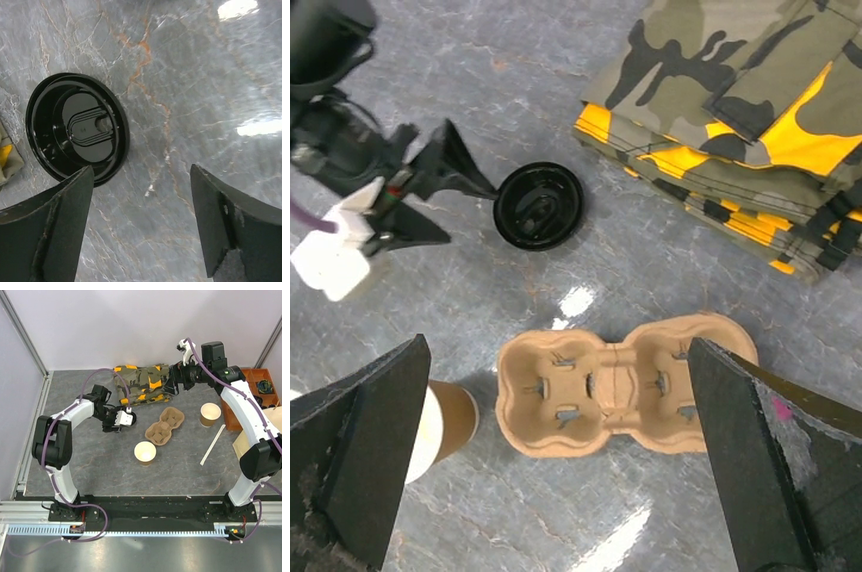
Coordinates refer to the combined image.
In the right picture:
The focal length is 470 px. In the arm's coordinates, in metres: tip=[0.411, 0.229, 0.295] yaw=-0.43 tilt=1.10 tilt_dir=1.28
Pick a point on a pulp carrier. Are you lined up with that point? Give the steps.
Pulp carrier: pixel (620, 381)
Going straight down, the gripper lands at: (638, 375)
Offset right in the picture ≈ -0.014 m
Offset up in the picture ≈ -0.004 m
Picture right, in the arm's axes = (cos(yaw), sin(yaw)) = (cos(-0.43), sin(-0.43)) = (0.909, -0.417)
Picture up, in the arm's axes = (-sin(yaw), cos(yaw)) = (0.417, 0.909)
Move = offset right * picture right + offset up * picture up = -0.014 * (0.909, -0.417) + (-0.004) * (0.417, 0.909) = (-0.014, 0.002) m
Goal = tip + move = (0.411, 0.229) + (-0.014, 0.002) = (0.397, 0.231) m
Length of the move = sqrt((-0.014)^2 + 0.002^2) = 0.014 m
Lined up (within 0.02 m)? 0.014 < 0.02, so yes
